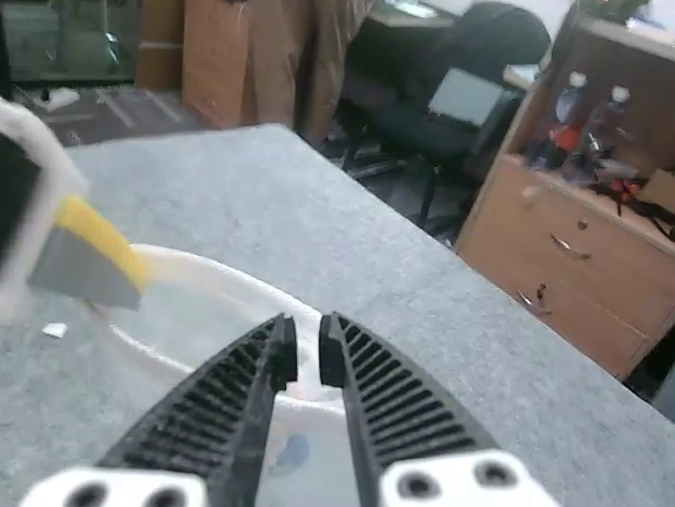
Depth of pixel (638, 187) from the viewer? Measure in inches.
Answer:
about 42.9 inches
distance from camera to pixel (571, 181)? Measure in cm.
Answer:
about 111.2 centimetres
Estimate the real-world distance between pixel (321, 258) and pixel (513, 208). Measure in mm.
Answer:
about 793 millimetres
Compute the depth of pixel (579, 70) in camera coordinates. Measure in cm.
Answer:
about 109.2 centimetres
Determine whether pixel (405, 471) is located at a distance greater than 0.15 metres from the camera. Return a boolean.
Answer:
false
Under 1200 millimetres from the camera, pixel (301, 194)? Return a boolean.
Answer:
true
